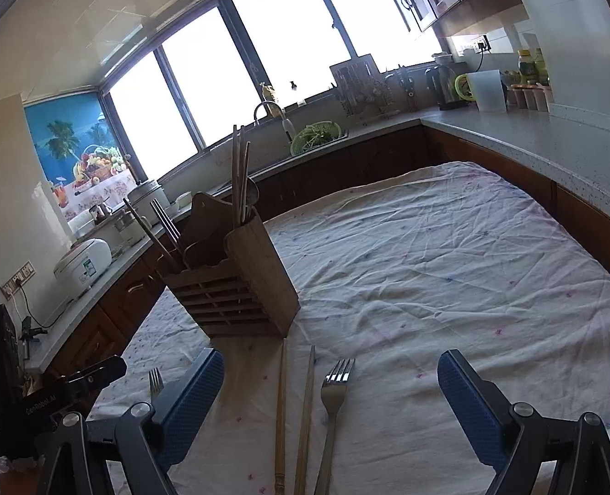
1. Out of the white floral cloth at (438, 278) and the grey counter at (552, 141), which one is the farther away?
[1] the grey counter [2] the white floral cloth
1
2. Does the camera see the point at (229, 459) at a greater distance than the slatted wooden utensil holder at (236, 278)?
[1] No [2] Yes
1
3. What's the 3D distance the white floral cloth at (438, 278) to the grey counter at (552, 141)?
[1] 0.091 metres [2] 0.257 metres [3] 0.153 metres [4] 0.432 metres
4
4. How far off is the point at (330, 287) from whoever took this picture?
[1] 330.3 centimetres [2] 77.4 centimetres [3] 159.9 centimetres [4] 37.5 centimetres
4
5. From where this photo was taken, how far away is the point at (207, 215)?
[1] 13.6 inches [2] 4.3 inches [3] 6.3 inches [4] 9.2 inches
1
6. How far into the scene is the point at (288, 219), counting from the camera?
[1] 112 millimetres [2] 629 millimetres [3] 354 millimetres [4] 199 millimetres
2
